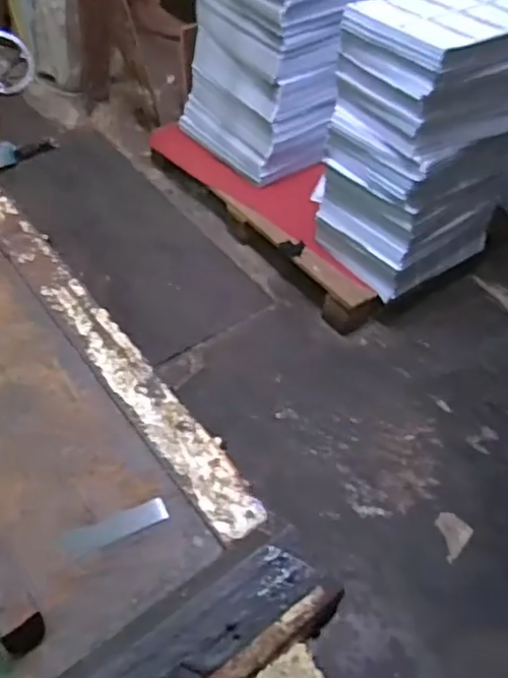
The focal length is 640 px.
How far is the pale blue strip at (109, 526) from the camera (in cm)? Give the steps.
Edges: (64, 548), (166, 508)
Real size ≈ 11.1 cm
Size in the image = √((166 − 64)² + (548 − 508)²) = 110 px
Distance from the camera = focal length × real size / size in the image = 640 × 11.1 / 110 = 64.6 cm
